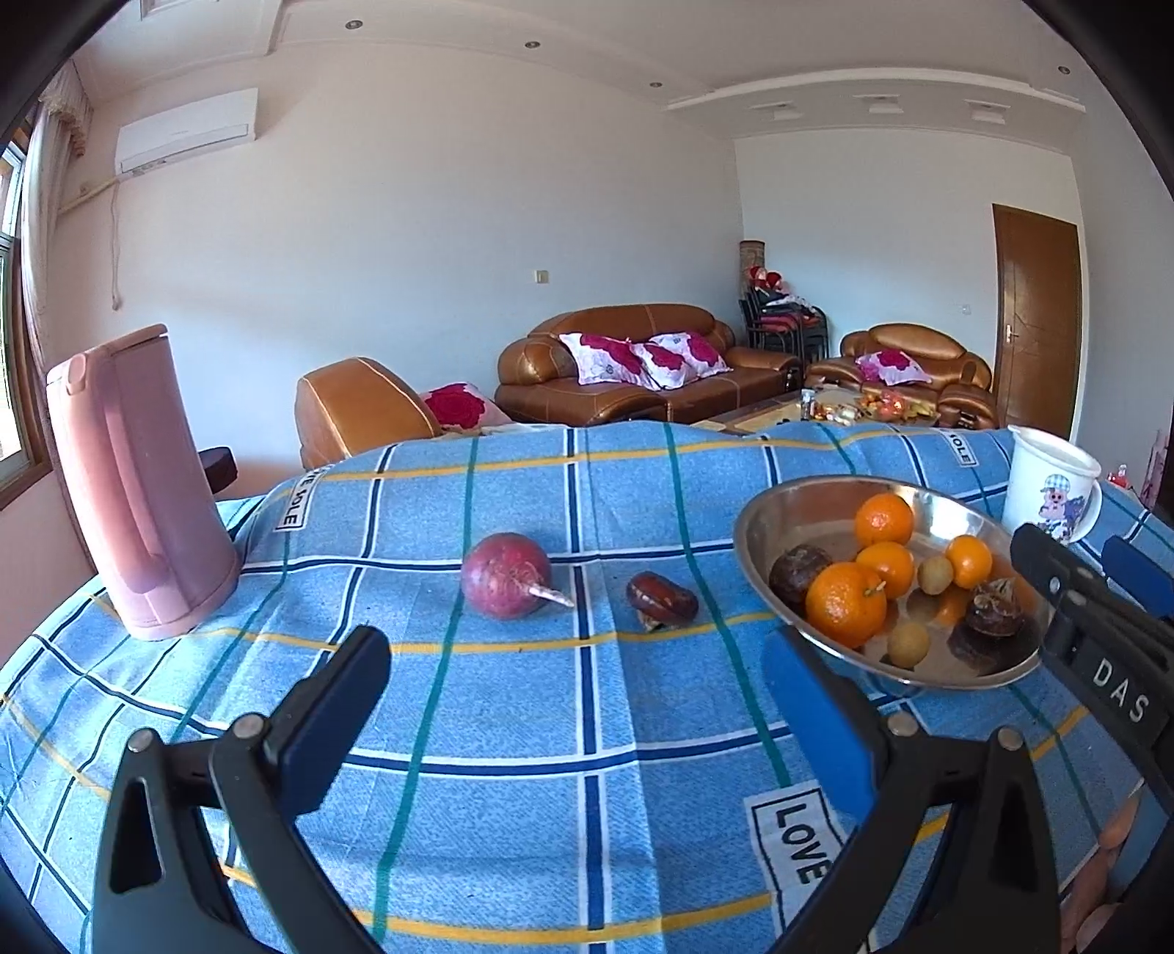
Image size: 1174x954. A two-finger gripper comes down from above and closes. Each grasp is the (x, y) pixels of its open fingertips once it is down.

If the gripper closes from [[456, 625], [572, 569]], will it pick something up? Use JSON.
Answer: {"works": true}

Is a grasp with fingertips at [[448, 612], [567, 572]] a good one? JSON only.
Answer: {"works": true}

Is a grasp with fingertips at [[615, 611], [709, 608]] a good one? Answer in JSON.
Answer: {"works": true}

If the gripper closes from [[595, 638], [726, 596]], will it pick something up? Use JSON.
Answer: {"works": false, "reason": "blocked"}

